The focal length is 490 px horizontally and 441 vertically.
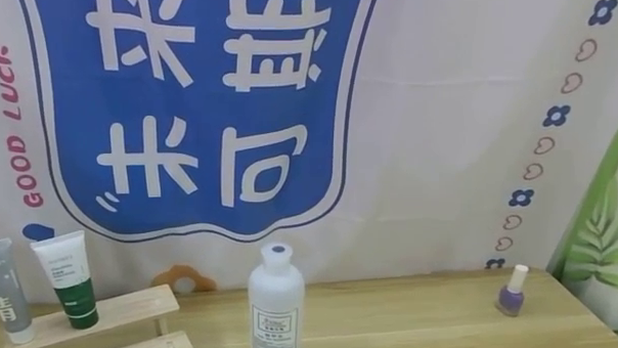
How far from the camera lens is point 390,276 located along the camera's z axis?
82.0cm

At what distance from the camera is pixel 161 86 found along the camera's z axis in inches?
22.69

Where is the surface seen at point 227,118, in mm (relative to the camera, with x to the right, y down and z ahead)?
(-97, -73, 585)

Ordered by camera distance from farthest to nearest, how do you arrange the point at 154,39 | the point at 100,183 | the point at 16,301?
the point at 100,183 > the point at 154,39 > the point at 16,301

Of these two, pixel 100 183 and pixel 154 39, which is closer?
pixel 154 39

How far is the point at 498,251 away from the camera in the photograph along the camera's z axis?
83.4 centimetres

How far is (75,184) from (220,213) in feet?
0.654

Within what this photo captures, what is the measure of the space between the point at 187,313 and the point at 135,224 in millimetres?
172

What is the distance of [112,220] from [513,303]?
569 millimetres

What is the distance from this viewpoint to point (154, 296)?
54.4 centimetres

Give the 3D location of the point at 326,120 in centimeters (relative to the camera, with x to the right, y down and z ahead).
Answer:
(2.0, -7.5, 66.2)

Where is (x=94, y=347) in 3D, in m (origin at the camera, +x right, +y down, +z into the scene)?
(-0.255, 0.231, 0.537)

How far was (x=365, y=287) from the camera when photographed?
784 mm

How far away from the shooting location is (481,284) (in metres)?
0.799

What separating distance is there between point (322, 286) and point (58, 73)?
0.516 meters

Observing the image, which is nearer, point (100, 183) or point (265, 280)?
point (265, 280)

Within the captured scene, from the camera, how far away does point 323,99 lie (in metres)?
0.643

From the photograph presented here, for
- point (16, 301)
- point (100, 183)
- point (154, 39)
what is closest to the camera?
point (16, 301)

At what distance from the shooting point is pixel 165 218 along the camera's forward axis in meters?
0.658

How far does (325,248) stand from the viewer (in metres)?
0.760

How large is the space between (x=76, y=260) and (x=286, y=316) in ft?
0.777

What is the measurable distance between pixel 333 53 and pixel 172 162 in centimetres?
24.3
